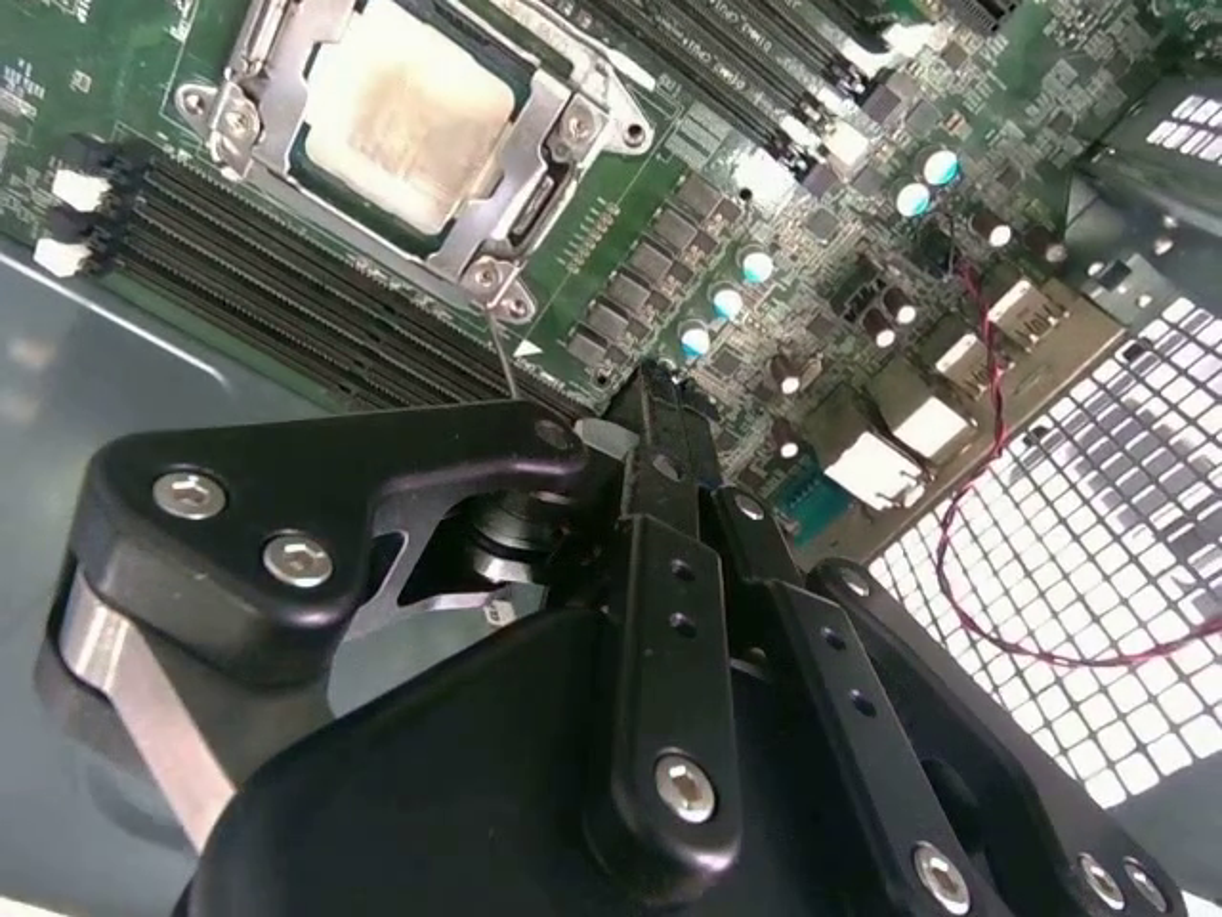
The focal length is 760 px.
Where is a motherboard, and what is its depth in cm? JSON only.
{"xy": [739, 191], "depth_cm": 19.5}
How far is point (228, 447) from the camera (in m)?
0.077
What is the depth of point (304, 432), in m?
0.085
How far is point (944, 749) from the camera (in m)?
0.096
